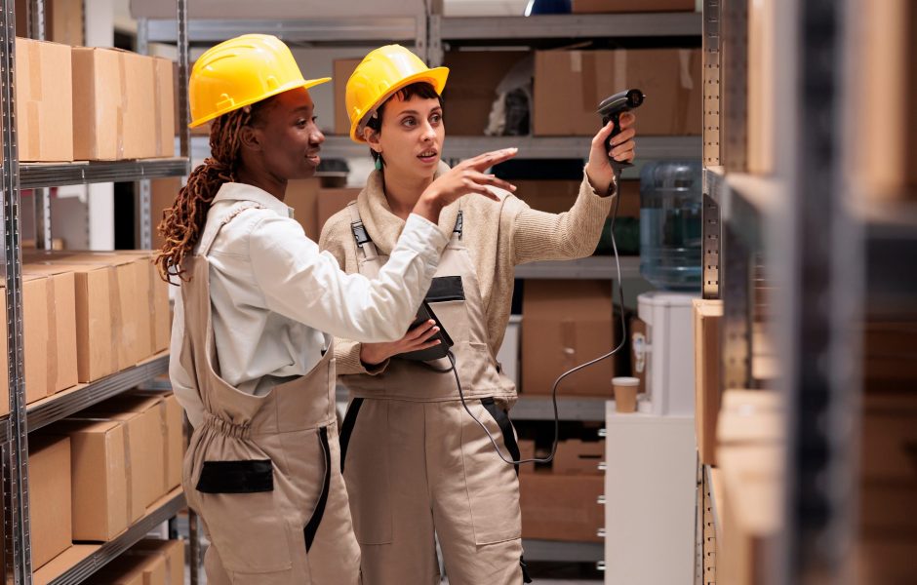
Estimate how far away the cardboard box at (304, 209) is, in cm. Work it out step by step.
Edges: (313, 177), (311, 239)
True size ≈ 26.0 cm
Size in pixels = sqrt((313 - 311)^2 + (239 - 177)^2) = 62 px
Focal length ≈ 1080 px
Depth = focal length * true size / size in pixels = 1080 * 26.0 / 62 = 452.9 cm
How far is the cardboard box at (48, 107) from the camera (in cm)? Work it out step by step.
Edges: (42, 40), (46, 162)
True size ≈ 31.2 cm
Size in pixels = sqrt((46 - 42)^2 + (162 - 40)^2) = 122 px
Depth = focal length * true size / size in pixels = 1080 * 31.2 / 122 = 276.2 cm
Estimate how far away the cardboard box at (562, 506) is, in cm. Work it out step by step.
Edges: (521, 506), (604, 506)
True size ≈ 34.3 cm
Size in pixels = 604 - 521 = 83 px
Depth = focal length * true size / size in pixels = 1080 * 34.3 / 83 = 446.3 cm
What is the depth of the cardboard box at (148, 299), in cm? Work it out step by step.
Edges: (138, 251), (156, 354)
True size ≈ 33.6 cm
Size in pixels = sqrt((156 - 138)^2 + (354 - 251)^2) = 105 px
Depth = focal length * true size / size in pixels = 1080 * 33.6 / 105 = 345.6 cm
